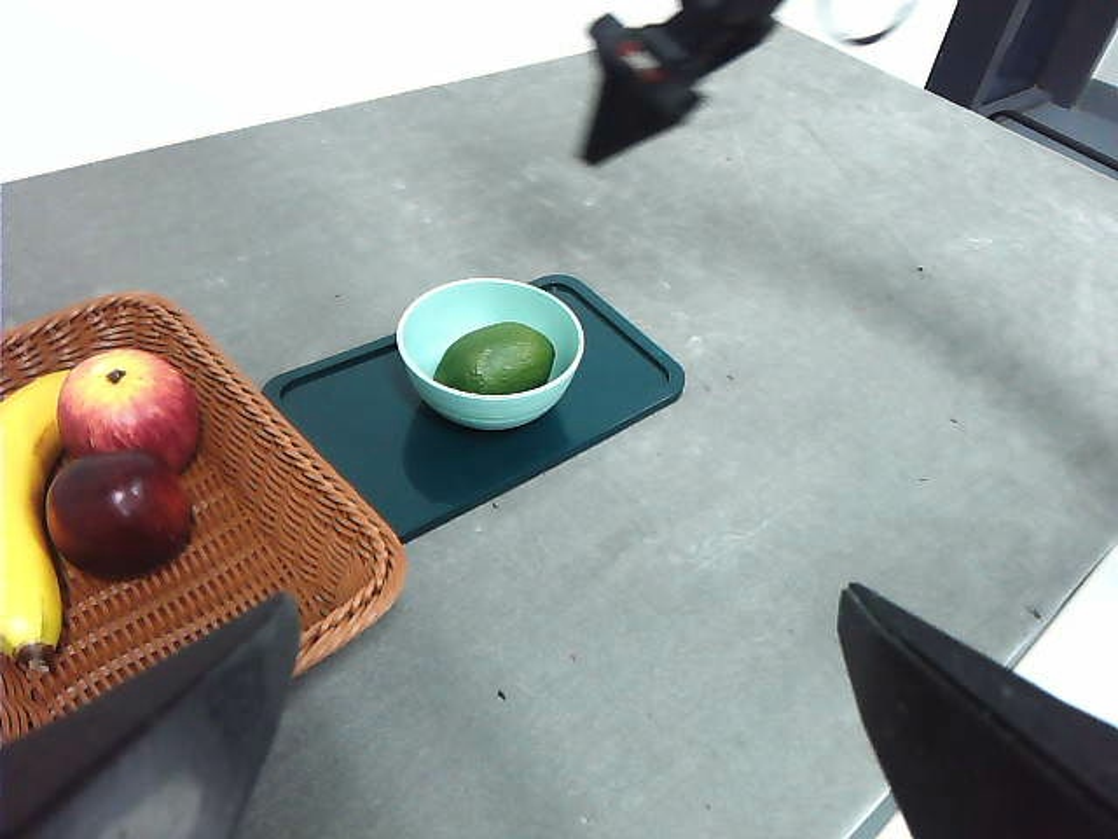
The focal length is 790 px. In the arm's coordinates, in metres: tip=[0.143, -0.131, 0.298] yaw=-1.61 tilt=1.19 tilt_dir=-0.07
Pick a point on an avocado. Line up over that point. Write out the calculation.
Avocado: pixel (496, 357)
Going straight down, the gripper lands: below the picture
Error right in the picture ≈ -0.036 m
Error up in the picture ≈ 0.329 m
Picture right, in the arm's axes = (cos(yaw), sin(yaw)) = (cos(-1.61), sin(-1.61)) = (-0.039, -0.999)
Picture up, in the arm's axes = (-sin(yaw), cos(yaw)) = (0.999, -0.039)
Move = error right × picture right + error up × picture up = -0.036 × (-0.039, -0.999) + 0.329 × (0.999, -0.039) = (0.330, 0.023) m
New position = tip + move = (0.143, -0.131) + (0.330, 0.023) = (0.473, -0.108) m
Length of the move = √(0.330² + 0.023²) = 0.331 m
Lined up before the move (within 0.02 m)? 0.331 ≥ 0.02, so no
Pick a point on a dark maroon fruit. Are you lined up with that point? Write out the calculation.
Dark maroon fruit: pixel (116, 511)
Going straight down, the gripper lands: below the picture
Error right in the picture ≈ -0.208 m
Error up in the picture ≈ 0.183 m
Picture right, in the arm's axes = (cos(yaw), sin(yaw)) = (cos(-1.61), sin(-1.61)) = (-0.039, -0.999)
Picture up, in the arm's axes = (-sin(yaw), cos(yaw)) = (0.999, -0.039)
Move = error right × picture right + error up × picture up = -0.208 × (-0.039, -0.999) + 0.183 × (0.999, -0.039) = (0.191, 0.201) m
New position = tip + move = (0.143, -0.131) + (0.191, 0.201) = (0.334, 0.070) m
Length of the move = √(0.191² + 0.201²) = 0.277 m
Lined up (within 0.02 m)? 0.277 ≥ 0.02, so no
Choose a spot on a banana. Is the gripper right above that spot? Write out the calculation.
Banana: pixel (23, 526)
Going straight down, the gripper lands: below the picture
Error right in the picture ≈ -0.257 m
Error up in the picture ≈ 0.183 m
Picture right, in the arm's axes = (cos(yaw), sin(yaw)) = (cos(-1.61), sin(-1.61)) = (-0.039, -0.999)
Picture up, in the arm's axes = (-sin(yaw), cos(yaw)) = (0.999, -0.039)
Move = error right × picture right + error up × picture up = -0.257 × (-0.039, -0.999) + 0.183 × (0.999, -0.039) = (0.193, 0.250) m
New position = tip + move = (0.143, -0.131) + (0.193, 0.250) = (0.336, 0.119) m
Length of the move = √(0.193² + 0.250²) = 0.316 m
Lined up (within 0.02 m)? 0.316 ≥ 0.02, so no
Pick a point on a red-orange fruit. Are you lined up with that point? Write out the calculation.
Red-orange fruit: pixel (126, 404)
Going straight down, the gripper lands: below the picture
Error right in the picture ≈ -0.223 m
Error up in the picture ≈ 0.242 m
Picture right, in the arm's axes = (cos(yaw), sin(yaw)) = (cos(-1.61), sin(-1.61)) = (-0.039, -0.999)
Picture up, in the arm's axes = (-sin(yaw), cos(yaw)) = (0.999, -0.039)
Move = error right × picture right + error up × picture up = -0.223 × (-0.039, -0.999) + 0.242 × (0.999, -0.039) = (0.250, 0.213) m
New position = tip + move = (0.143, -0.131) + (0.250, 0.213) = (0.393, 0.082) m
Length of the move = √(0.250² + 0.213²) = 0.328 m
Lined up (within 0.02 m)? 0.328 ≥ 0.02, so no
